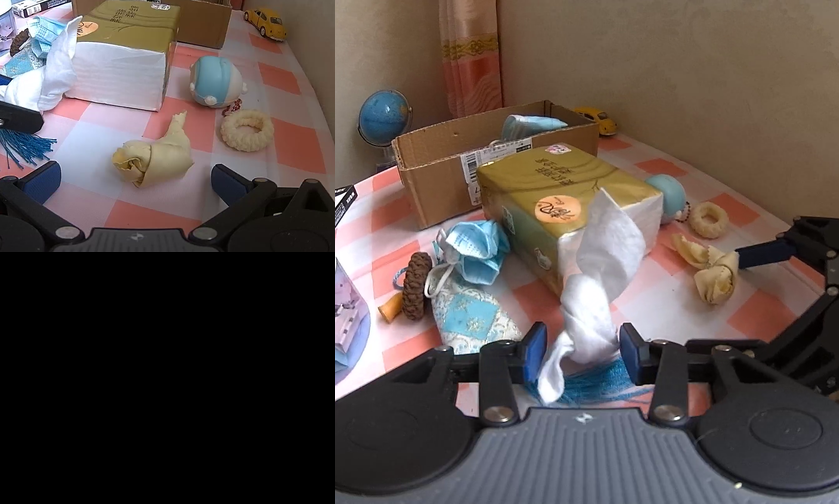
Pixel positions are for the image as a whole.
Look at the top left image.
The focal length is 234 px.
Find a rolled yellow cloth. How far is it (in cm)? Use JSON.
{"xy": [153, 159], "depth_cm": 12.9}
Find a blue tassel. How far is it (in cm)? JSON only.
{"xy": [19, 143], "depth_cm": 16.4}
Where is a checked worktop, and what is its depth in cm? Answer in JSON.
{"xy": [279, 81], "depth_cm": 24.4}
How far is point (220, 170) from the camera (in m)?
0.120
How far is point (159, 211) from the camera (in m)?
0.132
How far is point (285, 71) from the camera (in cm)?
26.3
